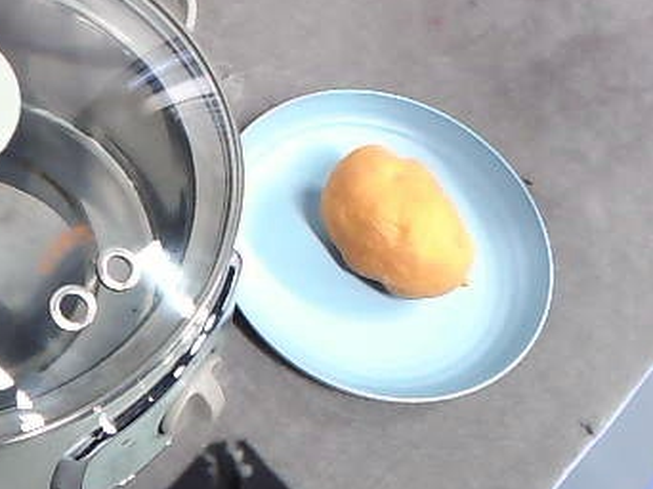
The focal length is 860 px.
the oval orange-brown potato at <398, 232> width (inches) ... 2.5
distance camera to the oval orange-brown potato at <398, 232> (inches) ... 18.0
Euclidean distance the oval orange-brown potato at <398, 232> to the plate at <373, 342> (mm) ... 63
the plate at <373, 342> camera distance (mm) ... 475
